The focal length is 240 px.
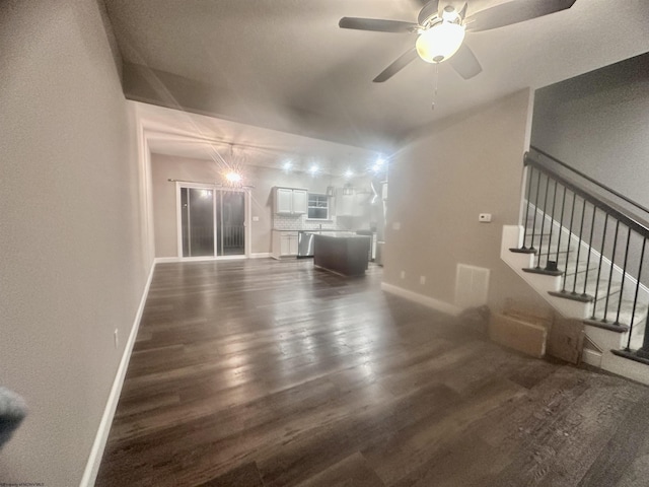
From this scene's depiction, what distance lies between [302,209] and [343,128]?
4.51 metres

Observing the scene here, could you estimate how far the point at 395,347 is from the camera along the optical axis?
7.48ft

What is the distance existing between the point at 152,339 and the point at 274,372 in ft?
4.35

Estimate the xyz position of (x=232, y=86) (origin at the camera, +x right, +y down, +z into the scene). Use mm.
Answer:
(-998, -1703, 2637)

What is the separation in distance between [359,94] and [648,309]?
339 cm

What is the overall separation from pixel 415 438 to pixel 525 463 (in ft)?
1.71

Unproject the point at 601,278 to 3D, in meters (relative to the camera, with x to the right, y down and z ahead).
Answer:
(3.16, 0.40, 2.76)

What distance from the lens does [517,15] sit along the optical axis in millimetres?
1347

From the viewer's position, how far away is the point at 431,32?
4.64 feet

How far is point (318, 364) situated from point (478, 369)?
1.29m

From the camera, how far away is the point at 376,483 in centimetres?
110

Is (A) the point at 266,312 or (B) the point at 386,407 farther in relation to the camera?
(A) the point at 266,312

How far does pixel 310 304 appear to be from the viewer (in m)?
3.38

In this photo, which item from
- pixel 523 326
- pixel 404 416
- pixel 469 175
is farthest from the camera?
pixel 469 175

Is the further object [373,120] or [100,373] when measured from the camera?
[373,120]

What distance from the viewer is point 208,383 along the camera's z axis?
68.4 inches

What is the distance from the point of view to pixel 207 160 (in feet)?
21.5

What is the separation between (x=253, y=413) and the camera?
148 centimetres

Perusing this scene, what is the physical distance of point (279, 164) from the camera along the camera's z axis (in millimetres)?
6793

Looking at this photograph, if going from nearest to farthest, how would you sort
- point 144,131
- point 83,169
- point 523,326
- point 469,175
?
point 83,169, point 523,326, point 469,175, point 144,131

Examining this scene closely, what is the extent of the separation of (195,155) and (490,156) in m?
6.23

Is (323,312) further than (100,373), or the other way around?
(323,312)

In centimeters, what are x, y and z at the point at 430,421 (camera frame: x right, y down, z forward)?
(63, 106, 144)
